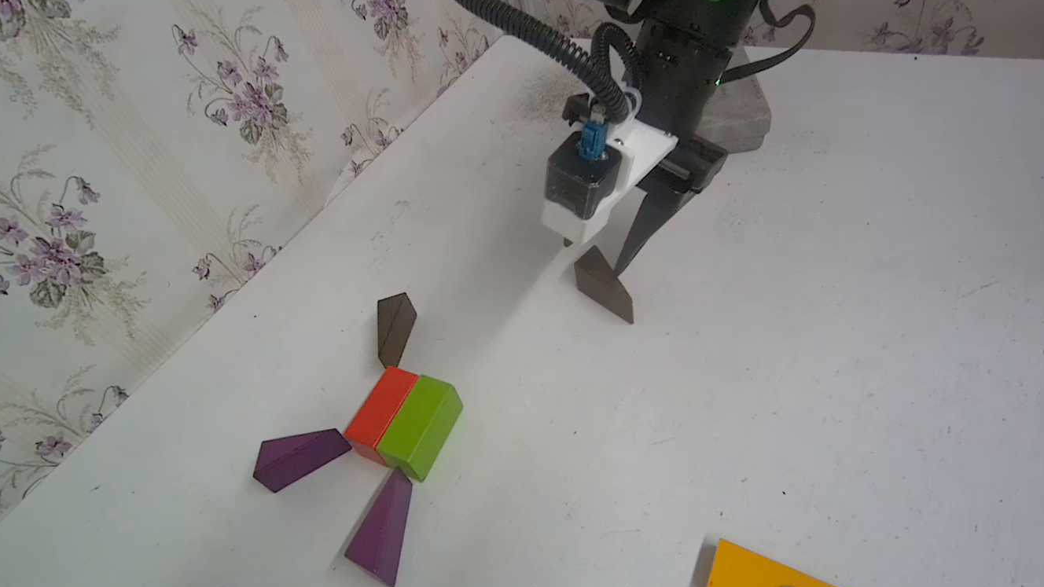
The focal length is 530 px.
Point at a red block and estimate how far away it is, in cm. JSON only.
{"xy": [367, 428], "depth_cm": 36.9}
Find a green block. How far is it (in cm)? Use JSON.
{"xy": [414, 438], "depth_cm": 35.6}
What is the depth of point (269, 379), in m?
0.463
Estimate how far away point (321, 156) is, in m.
0.641
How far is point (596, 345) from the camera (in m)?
0.405
